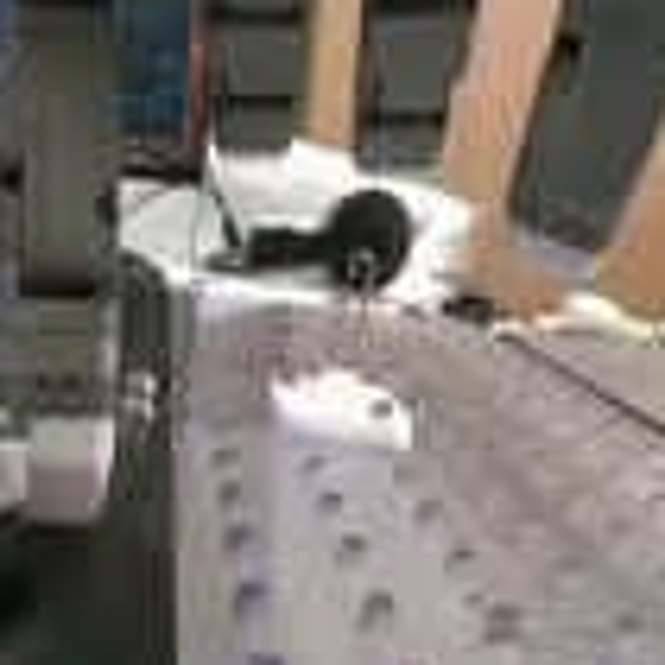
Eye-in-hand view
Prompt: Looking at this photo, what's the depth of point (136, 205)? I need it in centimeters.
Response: Approx. 118.0 centimeters.

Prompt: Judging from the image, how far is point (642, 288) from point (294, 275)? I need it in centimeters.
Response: Approx. 212.6 centimeters.

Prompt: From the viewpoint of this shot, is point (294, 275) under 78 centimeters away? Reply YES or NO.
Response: NO.

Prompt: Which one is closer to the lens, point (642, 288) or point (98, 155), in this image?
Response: Point (98, 155).

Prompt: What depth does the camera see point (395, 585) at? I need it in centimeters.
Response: Approx. 17.3 centimeters.

